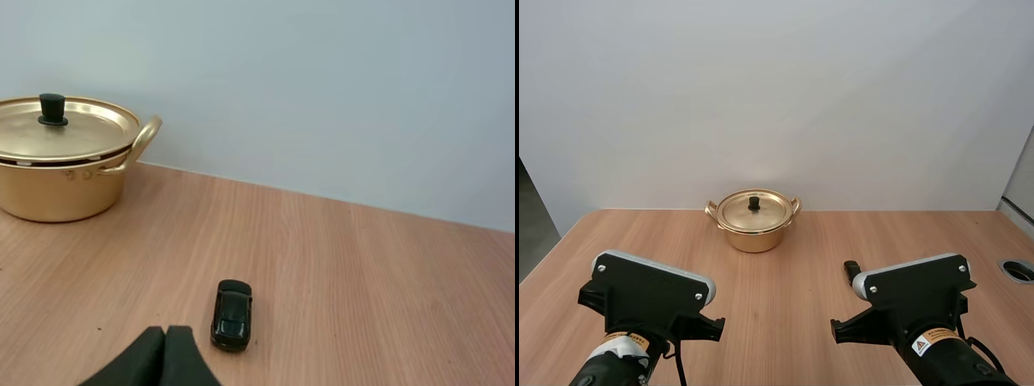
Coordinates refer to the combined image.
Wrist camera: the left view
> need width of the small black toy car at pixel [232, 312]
around 26mm
